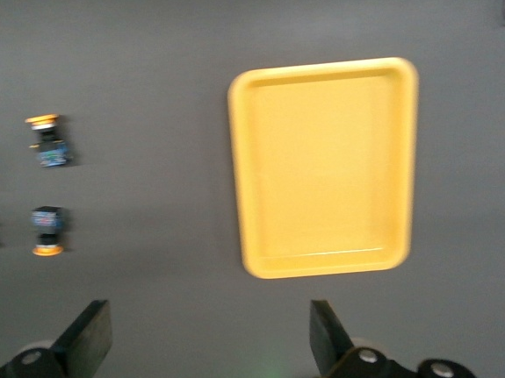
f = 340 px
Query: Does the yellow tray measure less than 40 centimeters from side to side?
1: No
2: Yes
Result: 2
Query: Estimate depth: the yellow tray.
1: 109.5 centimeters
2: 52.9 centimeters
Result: 2
